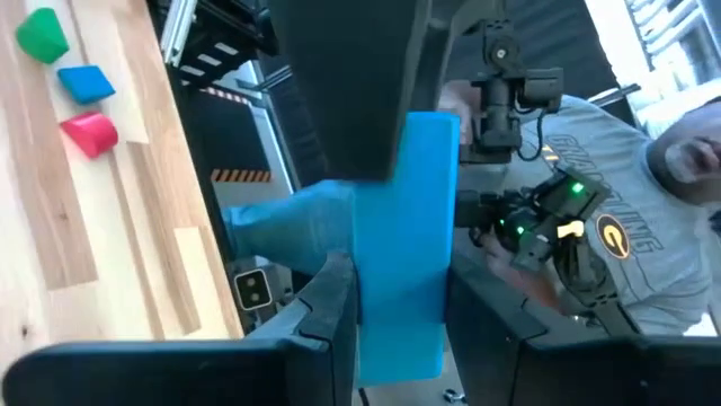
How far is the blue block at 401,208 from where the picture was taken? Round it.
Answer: 8 centimeters
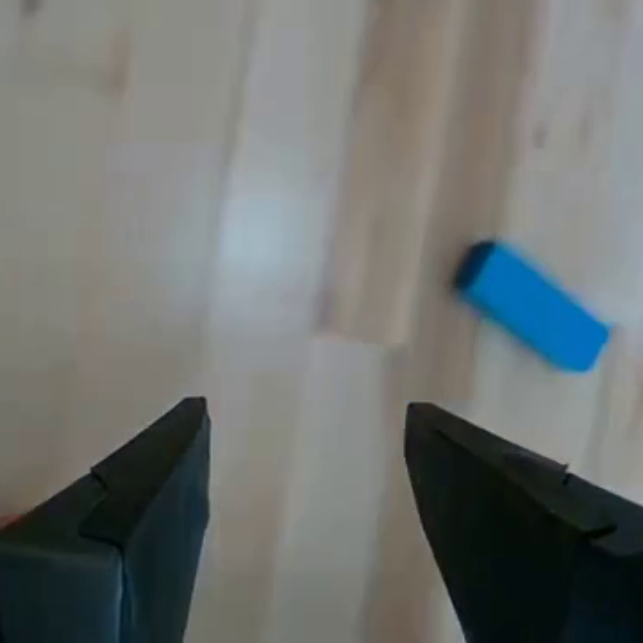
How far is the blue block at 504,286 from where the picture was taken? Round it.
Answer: 25 centimeters
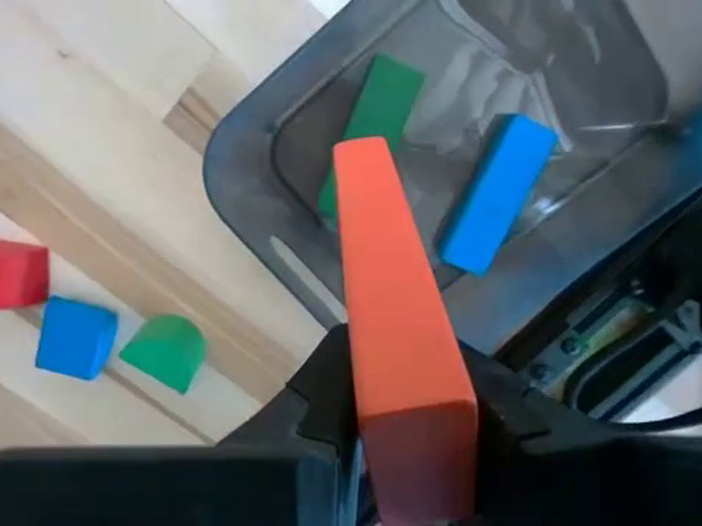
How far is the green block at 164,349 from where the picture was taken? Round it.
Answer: 23 centimeters
